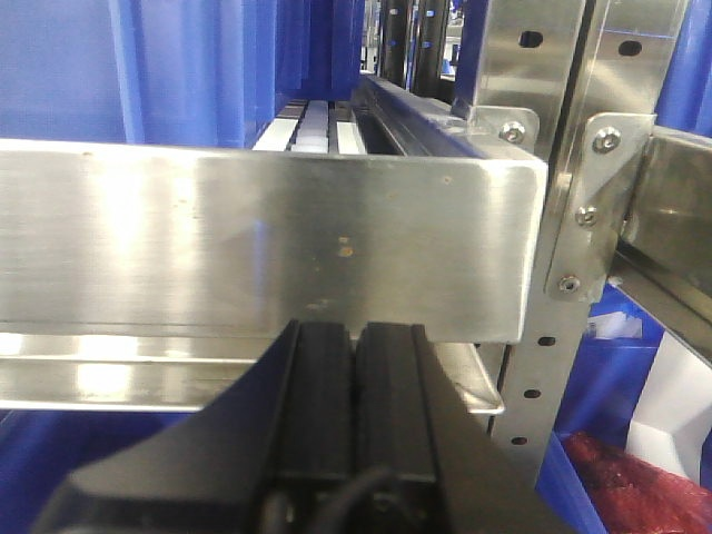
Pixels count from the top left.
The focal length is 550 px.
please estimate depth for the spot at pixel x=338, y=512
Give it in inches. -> 2.6 inches
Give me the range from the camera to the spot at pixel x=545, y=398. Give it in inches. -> 15.7 inches
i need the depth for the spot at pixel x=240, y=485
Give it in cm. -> 6.1 centimetres
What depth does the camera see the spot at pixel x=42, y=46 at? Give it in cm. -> 19.2 centimetres
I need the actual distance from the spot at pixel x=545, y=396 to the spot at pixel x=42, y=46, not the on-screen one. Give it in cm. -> 37.1 centimetres
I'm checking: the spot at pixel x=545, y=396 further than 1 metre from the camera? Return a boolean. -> false
